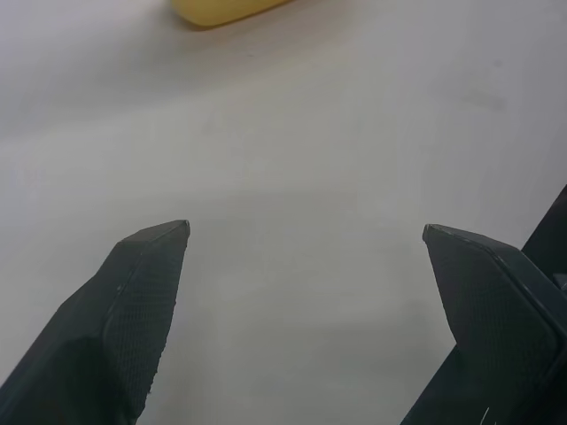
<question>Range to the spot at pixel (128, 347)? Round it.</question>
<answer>approx. 6 cm</answer>
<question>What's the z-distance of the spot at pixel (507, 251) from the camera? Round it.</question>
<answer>approx. 7 cm</answer>
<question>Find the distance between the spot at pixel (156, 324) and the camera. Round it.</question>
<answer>approx. 8 cm</answer>
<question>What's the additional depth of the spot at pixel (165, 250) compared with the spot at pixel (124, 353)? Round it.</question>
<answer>approx. 2 cm</answer>
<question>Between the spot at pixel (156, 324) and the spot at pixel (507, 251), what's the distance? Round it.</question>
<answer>approx. 7 cm</answer>
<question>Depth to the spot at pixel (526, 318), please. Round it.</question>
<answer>approx. 6 cm</answer>
